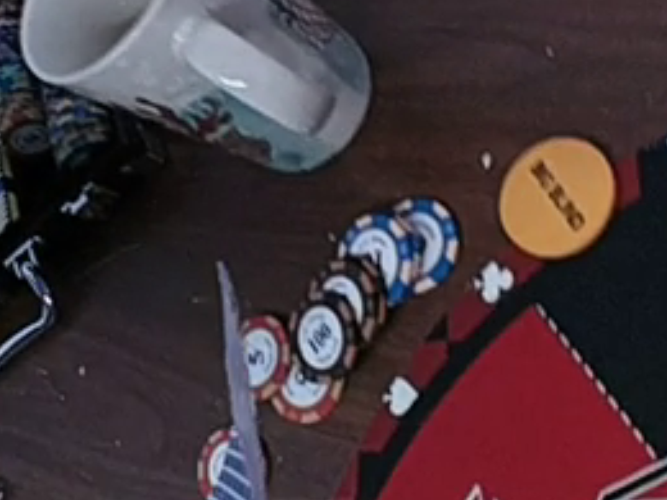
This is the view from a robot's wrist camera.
Depth comparison of the spot at pixel (383, 103) and the spot at pixel (152, 257): the farther is the spot at pixel (152, 257).
The photo places the spot at pixel (227, 414) at a depth of 15.7in.
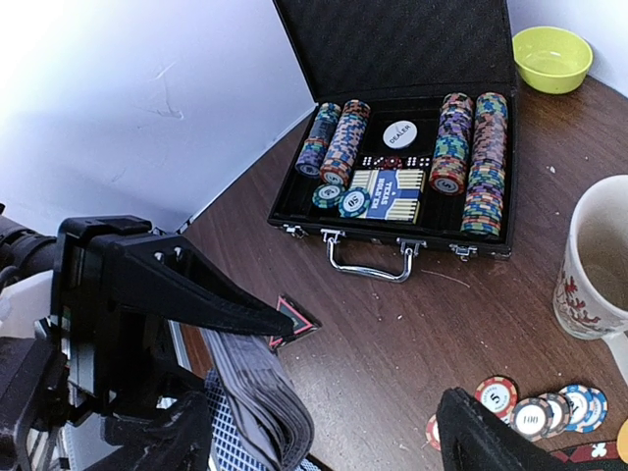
Depth comparison of the box located at (391, 194) and the white disc located at (397, 134): the farther is the white disc.
The photo places the case located at (392, 235) at a depth of 13.2in.
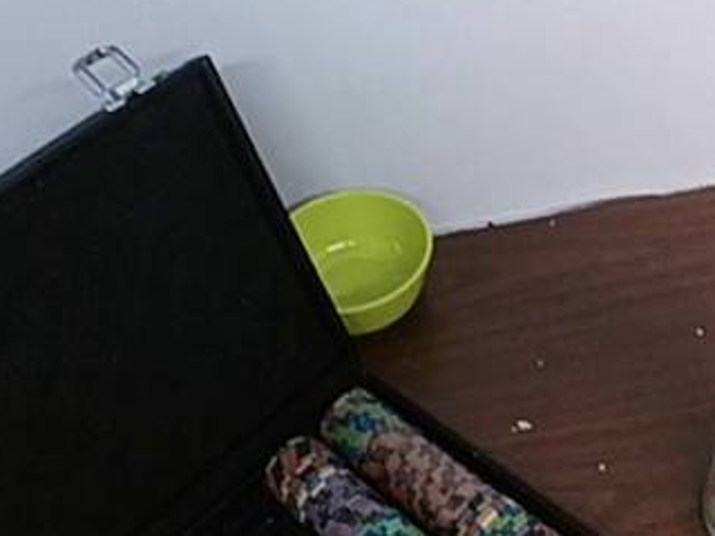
Depth comparison of the spot at pixel (74, 318) and the spot at pixel (325, 396): the farther is the spot at pixel (325, 396).
The photo places the spot at pixel (202, 519) at a depth of 15.5in.
